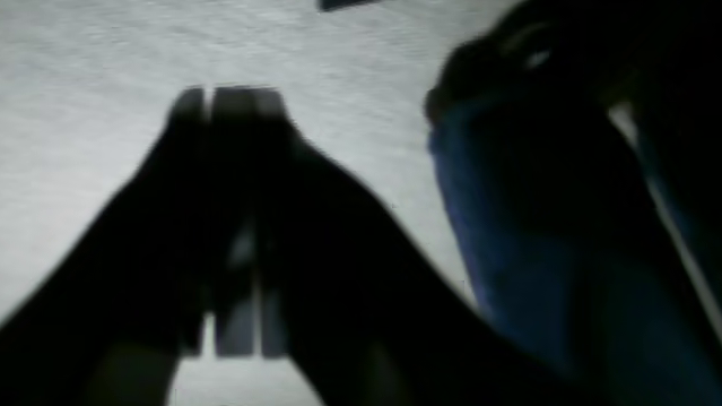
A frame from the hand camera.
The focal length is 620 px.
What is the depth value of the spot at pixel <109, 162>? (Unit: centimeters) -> 84.3cm
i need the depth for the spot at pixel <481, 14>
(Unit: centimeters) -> 77.0cm
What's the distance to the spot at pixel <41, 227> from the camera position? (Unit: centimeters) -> 92.5cm
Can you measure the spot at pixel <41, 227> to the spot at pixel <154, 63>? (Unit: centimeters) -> 38.6cm
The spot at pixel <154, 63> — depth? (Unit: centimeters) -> 73.1cm
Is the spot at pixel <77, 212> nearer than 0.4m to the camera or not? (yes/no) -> no
